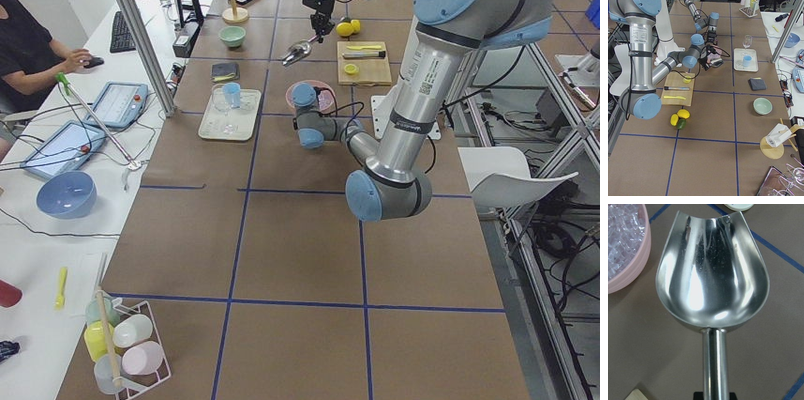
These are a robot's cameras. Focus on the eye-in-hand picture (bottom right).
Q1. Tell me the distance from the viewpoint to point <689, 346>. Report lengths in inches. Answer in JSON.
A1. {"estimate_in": 12.7}

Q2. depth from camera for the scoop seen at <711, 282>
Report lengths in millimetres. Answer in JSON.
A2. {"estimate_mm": 196}

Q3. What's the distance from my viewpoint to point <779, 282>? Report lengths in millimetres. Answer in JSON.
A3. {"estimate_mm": 342}

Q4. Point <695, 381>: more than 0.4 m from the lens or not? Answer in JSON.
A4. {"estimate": false}

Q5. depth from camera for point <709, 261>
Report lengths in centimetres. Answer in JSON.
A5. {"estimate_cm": 20.3}

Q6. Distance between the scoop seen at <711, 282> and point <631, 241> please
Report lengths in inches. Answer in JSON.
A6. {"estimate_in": 7.1}

